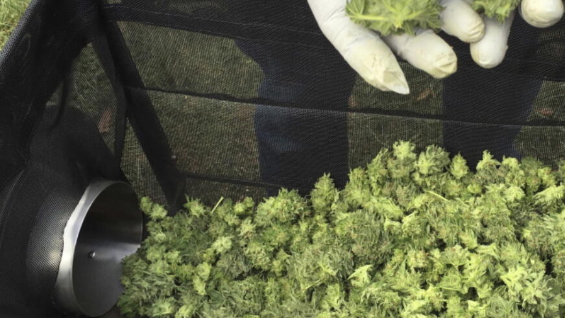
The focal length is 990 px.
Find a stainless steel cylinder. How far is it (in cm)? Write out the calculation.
Location: (98, 248)
Endpoints: (77, 313), (119, 182)
Span in the image = √((119 − 77)² + (313 − 182)²) = 138 px
Real span ≈ 12.0 cm
Distance = focal length × real span ÷ span in the image = 990 × 12.0 ÷ 138 = 86.1 cm
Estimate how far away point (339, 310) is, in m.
0.79
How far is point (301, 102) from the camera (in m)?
0.88
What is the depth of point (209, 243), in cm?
88.3
